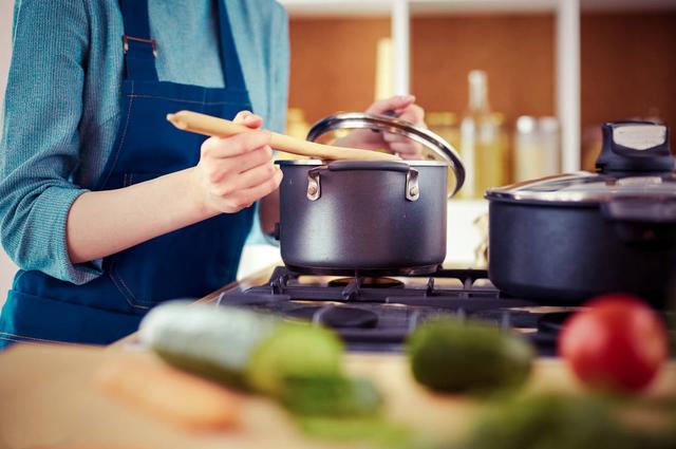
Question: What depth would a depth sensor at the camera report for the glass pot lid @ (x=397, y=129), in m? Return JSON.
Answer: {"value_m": 1.43}

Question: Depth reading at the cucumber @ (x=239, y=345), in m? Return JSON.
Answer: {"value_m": 0.91}

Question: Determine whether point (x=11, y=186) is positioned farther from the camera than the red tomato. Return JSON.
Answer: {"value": true}

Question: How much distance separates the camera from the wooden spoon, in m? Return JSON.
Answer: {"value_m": 1.27}

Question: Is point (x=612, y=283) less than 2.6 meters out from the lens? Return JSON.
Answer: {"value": true}

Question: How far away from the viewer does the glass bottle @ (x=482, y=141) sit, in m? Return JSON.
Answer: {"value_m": 2.42}

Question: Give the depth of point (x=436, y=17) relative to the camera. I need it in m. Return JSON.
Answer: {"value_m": 2.59}

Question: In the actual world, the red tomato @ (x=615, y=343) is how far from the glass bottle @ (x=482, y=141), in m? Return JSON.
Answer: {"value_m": 1.53}

